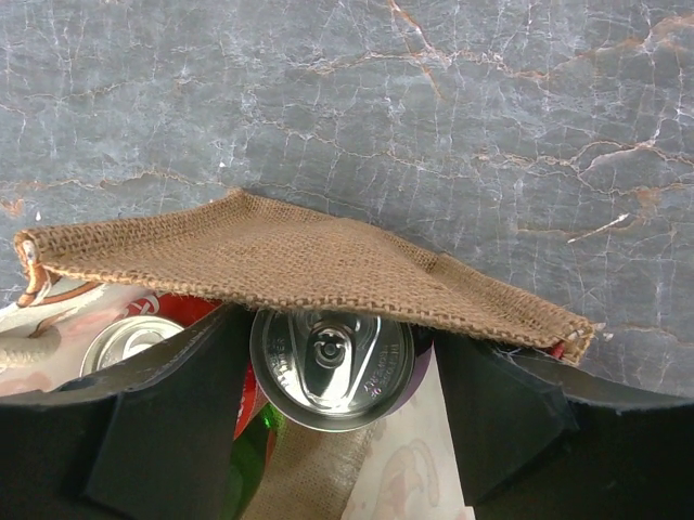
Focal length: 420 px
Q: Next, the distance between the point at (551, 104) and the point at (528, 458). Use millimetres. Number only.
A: 208
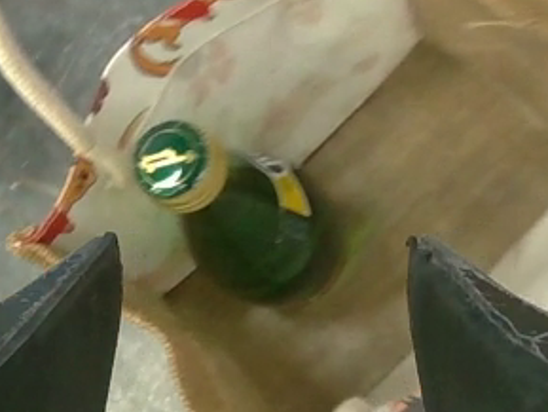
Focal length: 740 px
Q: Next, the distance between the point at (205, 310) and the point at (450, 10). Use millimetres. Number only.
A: 200
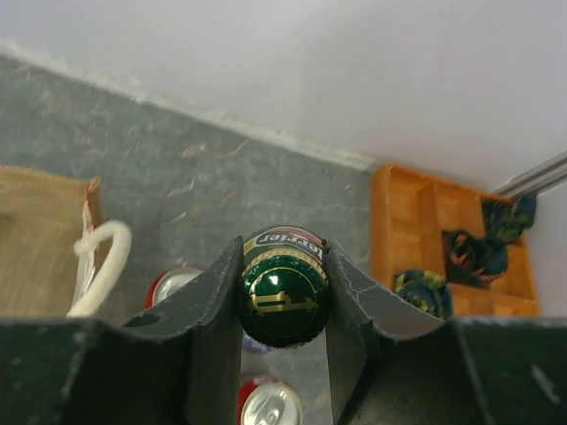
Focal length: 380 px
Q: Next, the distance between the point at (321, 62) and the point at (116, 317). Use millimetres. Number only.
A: 374
